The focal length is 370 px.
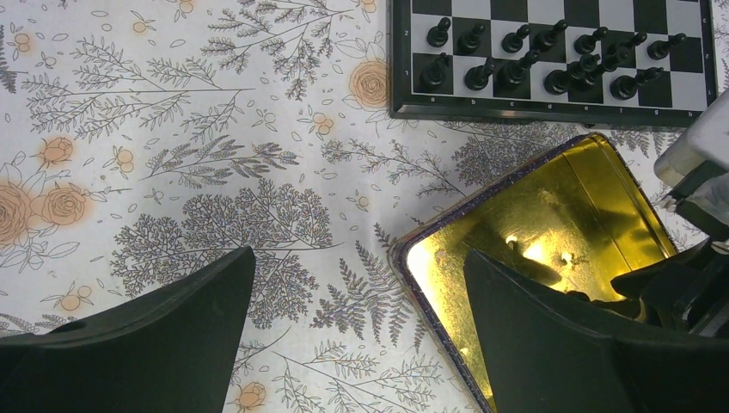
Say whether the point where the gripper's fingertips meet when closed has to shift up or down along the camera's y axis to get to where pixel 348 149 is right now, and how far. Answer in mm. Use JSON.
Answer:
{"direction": "up", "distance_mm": 66}

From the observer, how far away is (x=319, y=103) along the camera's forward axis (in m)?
0.28

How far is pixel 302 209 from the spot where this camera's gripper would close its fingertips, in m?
0.14

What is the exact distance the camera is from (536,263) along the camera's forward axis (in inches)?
11.45

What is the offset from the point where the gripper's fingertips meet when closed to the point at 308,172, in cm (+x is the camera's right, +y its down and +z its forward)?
(-4.2, -4.7, 12.9)

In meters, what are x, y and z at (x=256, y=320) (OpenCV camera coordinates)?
(-0.079, 0.079, 0.265)

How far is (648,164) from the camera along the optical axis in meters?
0.32

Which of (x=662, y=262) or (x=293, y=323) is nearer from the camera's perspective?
(x=662, y=262)

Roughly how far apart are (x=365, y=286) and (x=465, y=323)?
0.08 meters

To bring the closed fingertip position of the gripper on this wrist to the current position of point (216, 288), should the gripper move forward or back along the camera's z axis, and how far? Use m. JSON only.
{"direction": "back", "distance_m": 0.040}

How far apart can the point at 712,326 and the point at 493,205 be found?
0.536 feet

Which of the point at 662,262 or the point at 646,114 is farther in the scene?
the point at 646,114

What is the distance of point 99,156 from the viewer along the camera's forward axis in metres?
0.26

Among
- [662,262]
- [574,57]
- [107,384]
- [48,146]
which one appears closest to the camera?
[107,384]

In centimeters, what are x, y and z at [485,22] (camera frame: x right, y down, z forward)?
(9.3, -14.7, 28.8)

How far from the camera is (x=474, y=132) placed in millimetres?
297

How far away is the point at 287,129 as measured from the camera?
279 millimetres

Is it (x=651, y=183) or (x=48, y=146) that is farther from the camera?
(x=651, y=183)

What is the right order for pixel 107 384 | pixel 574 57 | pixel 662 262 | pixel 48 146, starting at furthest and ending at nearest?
pixel 574 57
pixel 48 146
pixel 662 262
pixel 107 384

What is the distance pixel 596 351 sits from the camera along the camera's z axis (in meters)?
0.07

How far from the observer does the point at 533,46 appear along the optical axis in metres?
0.29

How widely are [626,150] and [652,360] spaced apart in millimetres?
326

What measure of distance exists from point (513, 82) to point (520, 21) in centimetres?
5.4

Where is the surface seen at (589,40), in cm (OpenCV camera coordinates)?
(17.8, -13.6, 29.3)

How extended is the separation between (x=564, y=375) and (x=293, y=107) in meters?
0.25

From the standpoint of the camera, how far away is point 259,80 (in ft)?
0.92

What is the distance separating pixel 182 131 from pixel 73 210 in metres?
0.09
